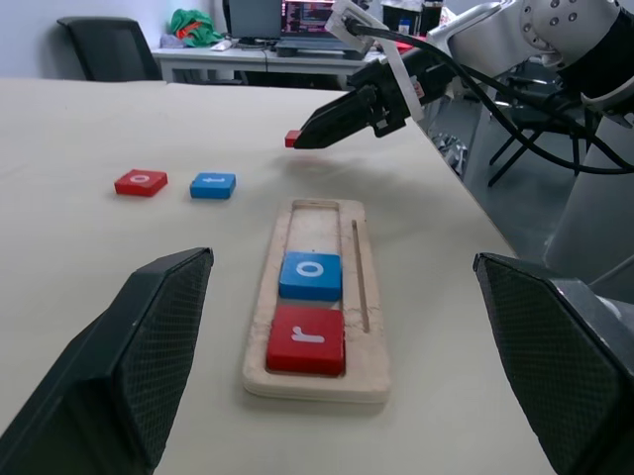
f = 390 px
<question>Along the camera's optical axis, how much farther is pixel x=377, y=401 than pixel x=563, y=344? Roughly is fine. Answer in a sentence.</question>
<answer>The gap is 8 cm.</answer>
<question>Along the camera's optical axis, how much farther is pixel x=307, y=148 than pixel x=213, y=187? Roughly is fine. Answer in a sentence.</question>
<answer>The gap is 7 cm.</answer>
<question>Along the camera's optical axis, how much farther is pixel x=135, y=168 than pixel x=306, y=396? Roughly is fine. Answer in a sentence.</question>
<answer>The gap is 19 cm.</answer>
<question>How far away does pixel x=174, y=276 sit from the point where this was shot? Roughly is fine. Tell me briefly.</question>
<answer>8 cm, roughly.</answer>
